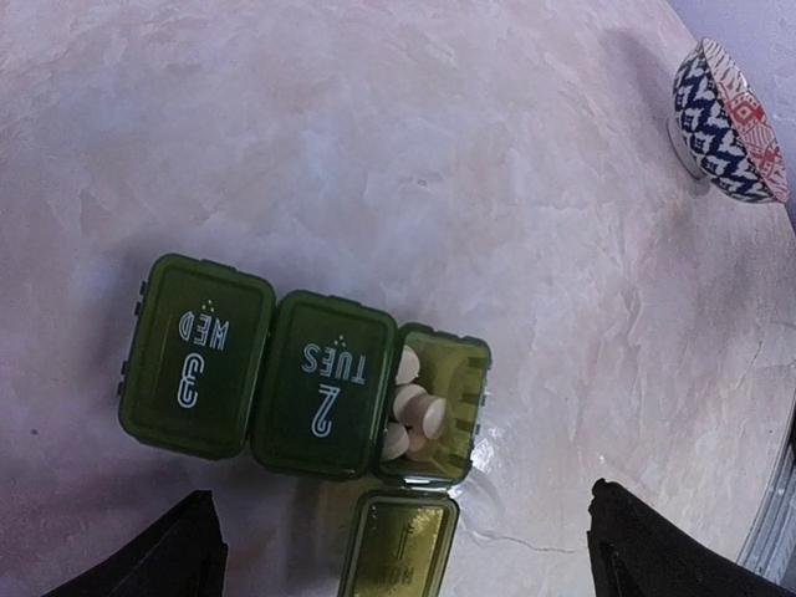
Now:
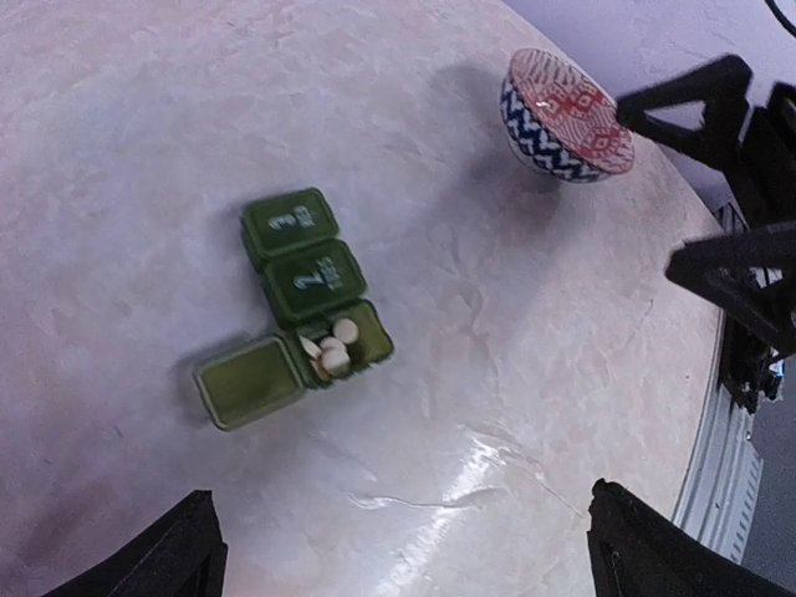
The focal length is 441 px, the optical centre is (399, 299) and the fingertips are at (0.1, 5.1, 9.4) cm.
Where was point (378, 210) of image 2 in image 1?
[551, 165]
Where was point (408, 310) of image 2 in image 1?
[572, 300]
